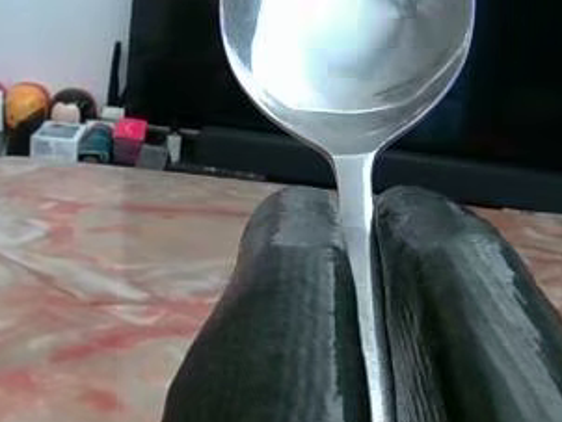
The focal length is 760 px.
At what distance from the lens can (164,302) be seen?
54.3 centimetres

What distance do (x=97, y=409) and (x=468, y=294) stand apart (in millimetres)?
362

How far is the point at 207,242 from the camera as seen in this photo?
682 mm

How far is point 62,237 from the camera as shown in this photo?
65.3cm

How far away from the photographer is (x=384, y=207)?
105 mm

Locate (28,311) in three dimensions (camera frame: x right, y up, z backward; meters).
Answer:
(-0.174, -0.068, -0.501)

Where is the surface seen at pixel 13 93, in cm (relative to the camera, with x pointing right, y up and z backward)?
(-60.4, 26.5, -166.0)

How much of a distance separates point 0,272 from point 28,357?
0.141 metres

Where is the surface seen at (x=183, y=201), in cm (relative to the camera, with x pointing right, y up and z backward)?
(-10.8, 1.1, -80.7)

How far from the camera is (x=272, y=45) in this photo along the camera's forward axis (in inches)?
4.71

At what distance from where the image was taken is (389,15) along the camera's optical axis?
0.119m

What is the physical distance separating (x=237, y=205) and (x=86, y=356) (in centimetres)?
38.7

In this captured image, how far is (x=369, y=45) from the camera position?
11.8 centimetres

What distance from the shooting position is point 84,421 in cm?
38.6

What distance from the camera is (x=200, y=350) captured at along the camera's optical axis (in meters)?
0.071
